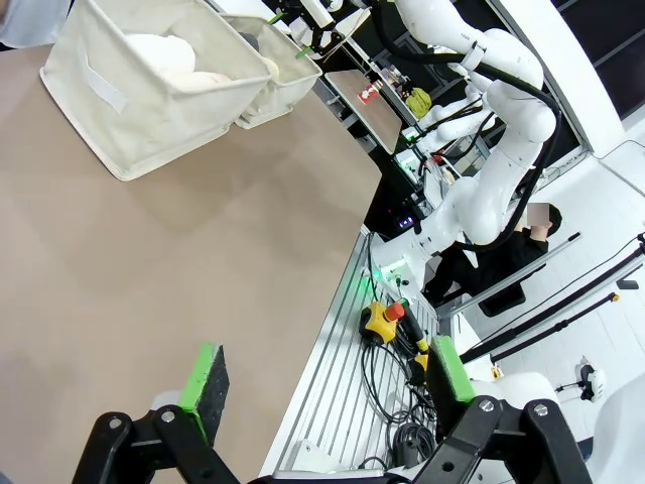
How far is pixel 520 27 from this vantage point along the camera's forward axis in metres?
2.961

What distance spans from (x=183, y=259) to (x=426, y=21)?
0.548 meters

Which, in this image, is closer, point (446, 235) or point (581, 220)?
point (446, 235)

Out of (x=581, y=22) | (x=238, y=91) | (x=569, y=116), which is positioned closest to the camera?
(x=238, y=91)

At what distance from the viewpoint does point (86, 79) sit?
12.49 inches

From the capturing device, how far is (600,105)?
309.6 centimetres

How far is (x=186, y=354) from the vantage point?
1.093 ft

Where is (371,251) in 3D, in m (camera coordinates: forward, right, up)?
(1.110, 0.148, -0.010)

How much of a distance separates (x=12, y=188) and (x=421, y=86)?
4.425m

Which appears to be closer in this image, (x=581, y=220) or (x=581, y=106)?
(x=581, y=220)

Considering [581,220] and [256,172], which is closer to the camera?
[256,172]

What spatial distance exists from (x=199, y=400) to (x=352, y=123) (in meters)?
2.074

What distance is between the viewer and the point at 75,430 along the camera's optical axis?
0.211m

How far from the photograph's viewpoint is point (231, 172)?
1.807 ft

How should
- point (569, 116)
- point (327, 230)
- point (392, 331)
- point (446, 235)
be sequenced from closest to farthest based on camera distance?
point (327, 230), point (392, 331), point (446, 235), point (569, 116)

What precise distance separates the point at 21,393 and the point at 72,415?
0.045 meters

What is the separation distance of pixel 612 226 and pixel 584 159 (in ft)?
4.893

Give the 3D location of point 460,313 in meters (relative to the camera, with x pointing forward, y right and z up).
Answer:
(1.324, 0.527, -0.249)

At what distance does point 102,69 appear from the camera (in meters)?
0.310

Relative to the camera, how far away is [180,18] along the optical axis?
19.84 inches

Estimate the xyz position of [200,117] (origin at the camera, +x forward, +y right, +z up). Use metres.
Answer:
(0.413, -0.151, 0.161)

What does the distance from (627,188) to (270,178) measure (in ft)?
12.009

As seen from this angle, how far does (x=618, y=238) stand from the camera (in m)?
2.341
